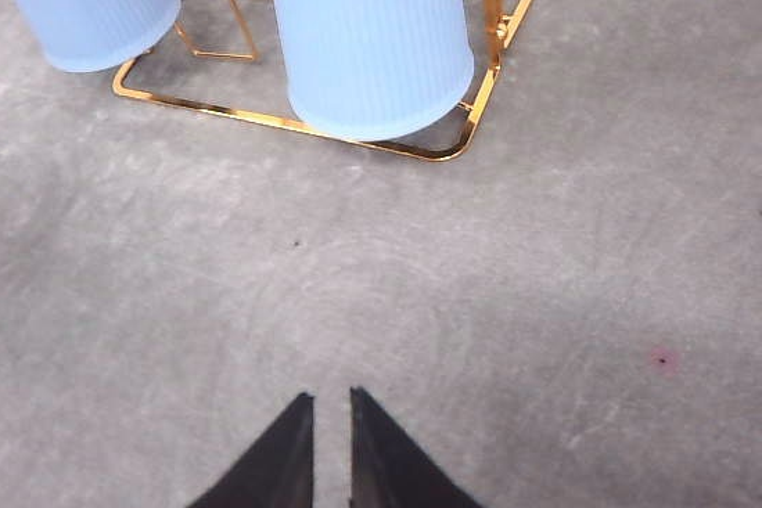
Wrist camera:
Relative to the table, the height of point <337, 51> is 8.2cm.
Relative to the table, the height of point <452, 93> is 4.5cm.
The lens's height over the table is 23.5cm.
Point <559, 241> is 0.0cm above the table.
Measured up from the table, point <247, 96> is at 0.0cm.
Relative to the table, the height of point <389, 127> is 4.6cm.
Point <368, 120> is 5.1cm above the table.
